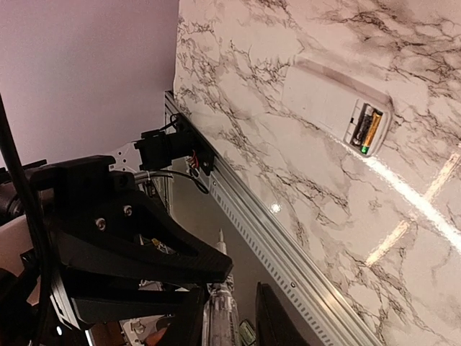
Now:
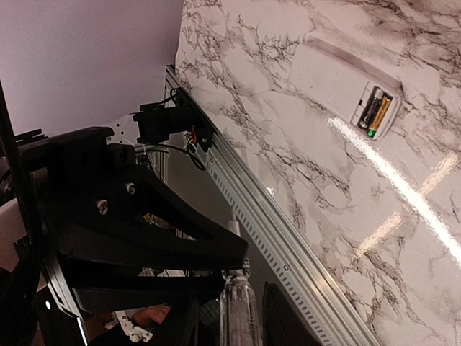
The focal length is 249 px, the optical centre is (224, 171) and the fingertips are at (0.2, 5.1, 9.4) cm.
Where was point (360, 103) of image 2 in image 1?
[352, 121]
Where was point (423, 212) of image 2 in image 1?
[422, 222]
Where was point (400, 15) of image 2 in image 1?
[385, 29]
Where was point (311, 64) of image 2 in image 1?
[302, 85]
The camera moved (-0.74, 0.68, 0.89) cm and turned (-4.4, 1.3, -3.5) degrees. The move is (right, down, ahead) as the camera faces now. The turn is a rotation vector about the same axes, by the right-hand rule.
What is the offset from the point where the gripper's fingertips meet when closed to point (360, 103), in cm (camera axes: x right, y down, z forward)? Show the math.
Match in image 1: (352, 121)
Lens distortion: too large to triangulate
Depth ≈ 20.5 cm
Right of the camera ≈ 12.8 cm
Down from the camera ≈ -6.4 cm
Offset = (right, down, depth) - fingertips = (12.8, -6.4, 20.5) - (0.2, 5.1, 9.4) = (12.6, -11.5, 11.1) cm
If I closed now, would that point be between the fingertips? no
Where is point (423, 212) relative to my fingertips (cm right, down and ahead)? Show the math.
Match in image 1: (422, 222)
Lens distortion: too large to triangulate
Depth ≈ 17.9 cm
Right of the camera ≈ 18.7 cm
Down from the camera ≈ 3.8 cm
Offset = (right, down, depth) - fingertips = (18.7, 3.8, 17.9) - (0.2, 5.1, 9.4) = (18.5, -1.3, 8.5) cm
If I closed now, would that point be between the fingertips? no
